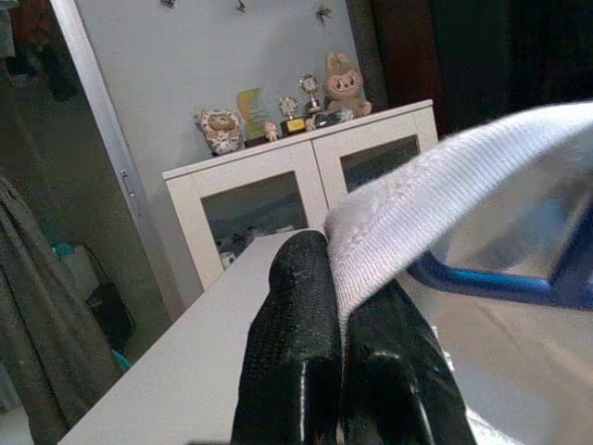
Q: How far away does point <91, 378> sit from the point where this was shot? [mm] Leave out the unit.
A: 1059
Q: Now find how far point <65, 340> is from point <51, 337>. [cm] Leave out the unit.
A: 3.9
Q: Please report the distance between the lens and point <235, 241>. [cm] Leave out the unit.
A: 98.8
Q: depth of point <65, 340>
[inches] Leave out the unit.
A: 40.4
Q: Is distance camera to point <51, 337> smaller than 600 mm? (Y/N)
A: N.
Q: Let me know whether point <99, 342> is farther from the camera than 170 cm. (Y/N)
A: N.
